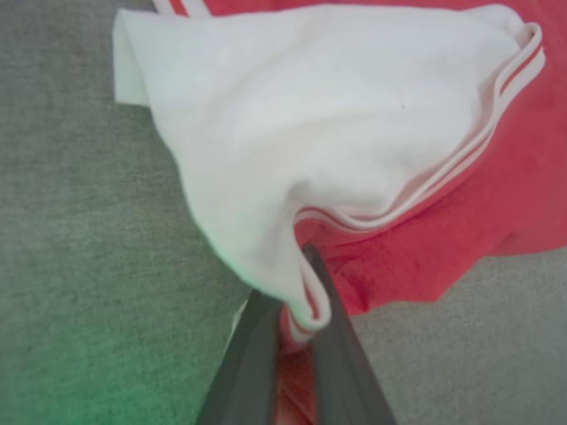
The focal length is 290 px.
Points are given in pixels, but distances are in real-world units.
How far is the spot at pixel (524, 405) located from the spot at pixel (353, 380)?
~5.1 inches.
The spot at pixel (449, 389) and the spot at pixel (353, 380): which is further from the camera?
The spot at pixel (449, 389).
How far from the camera would you say the spot at pixel (524, 405) is?
~4.8 inches.
Which is the closer of the two, the spot at pixel (561, 252) or the spot at pixel (142, 401)?
The spot at pixel (142, 401).
Tell me how far it is between the spot at pixel (561, 252) and the spot at pixel (142, 401).
~7.1 inches.
What is the distance between the spot at pixel (106, 270) and the spot at pixel (121, 285), measured point to point?
~0.2 inches.
